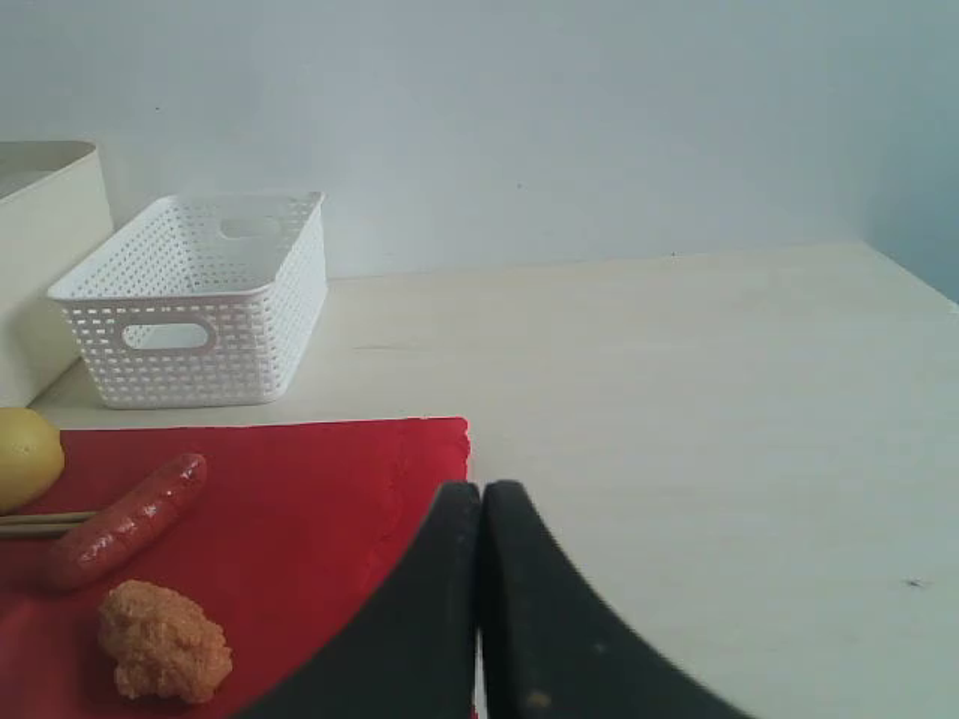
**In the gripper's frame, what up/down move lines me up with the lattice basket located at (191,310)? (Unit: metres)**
down: 0.079 m

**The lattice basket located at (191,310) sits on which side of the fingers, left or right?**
left

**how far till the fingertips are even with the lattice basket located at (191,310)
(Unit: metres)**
0.348 m

